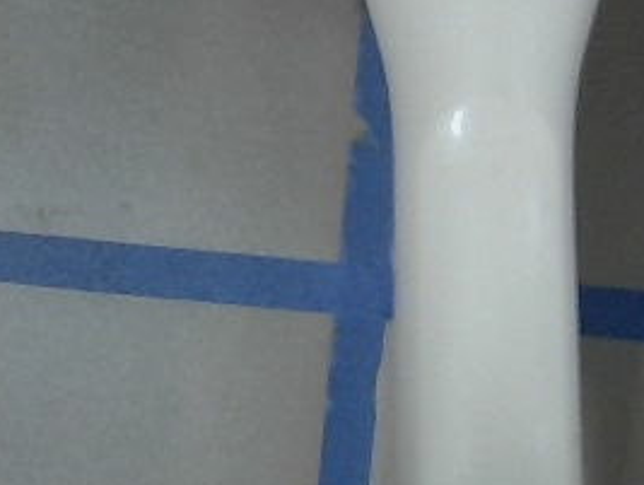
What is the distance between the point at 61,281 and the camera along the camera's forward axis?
21.4cm

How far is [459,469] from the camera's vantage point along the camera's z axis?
12.9cm

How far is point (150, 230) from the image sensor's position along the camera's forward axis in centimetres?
21.2

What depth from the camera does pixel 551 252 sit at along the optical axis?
131 mm

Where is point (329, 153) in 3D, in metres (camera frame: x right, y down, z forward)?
(0.001, -0.016, 0.208)

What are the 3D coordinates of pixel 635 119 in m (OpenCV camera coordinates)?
(0.058, -0.023, 0.204)

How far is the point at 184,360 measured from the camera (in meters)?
0.215

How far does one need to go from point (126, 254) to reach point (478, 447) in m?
0.102

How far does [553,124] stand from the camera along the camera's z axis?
0.133 metres

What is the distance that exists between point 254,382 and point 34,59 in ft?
0.235

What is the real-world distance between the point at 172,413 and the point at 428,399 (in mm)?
96

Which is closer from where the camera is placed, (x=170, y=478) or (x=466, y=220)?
(x=466, y=220)

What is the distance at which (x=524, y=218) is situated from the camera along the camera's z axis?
0.131m

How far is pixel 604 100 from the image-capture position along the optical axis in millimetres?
203

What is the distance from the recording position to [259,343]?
0.702ft

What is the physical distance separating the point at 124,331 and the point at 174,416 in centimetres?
1.9

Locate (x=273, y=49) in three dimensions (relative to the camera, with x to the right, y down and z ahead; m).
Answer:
(-0.009, -0.035, 0.205)

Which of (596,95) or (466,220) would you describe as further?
(596,95)

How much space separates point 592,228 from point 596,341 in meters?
0.022
